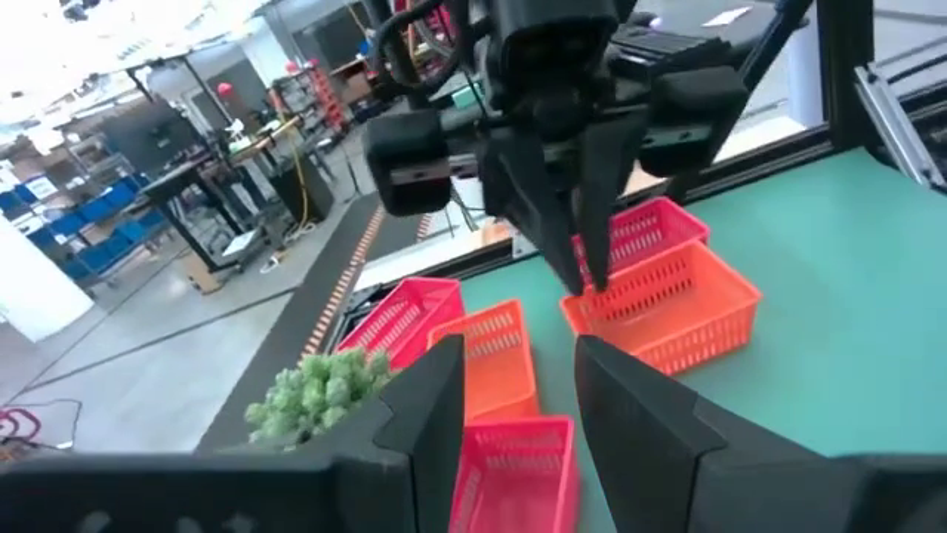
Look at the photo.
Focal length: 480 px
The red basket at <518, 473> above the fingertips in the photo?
No.
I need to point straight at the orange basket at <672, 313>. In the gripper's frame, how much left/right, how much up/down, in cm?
Shift 18.8 centimetres right and 15.2 centimetres down.
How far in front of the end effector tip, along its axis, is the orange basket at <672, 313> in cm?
Close to 34.9 centimetres.
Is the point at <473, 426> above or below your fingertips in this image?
In the image, the point at <473, 426> is below the fingertips.
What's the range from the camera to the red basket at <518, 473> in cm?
41.4 centimetres, roughly.
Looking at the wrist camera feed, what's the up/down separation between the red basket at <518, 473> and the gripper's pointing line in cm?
Go 25.0 centimetres down.
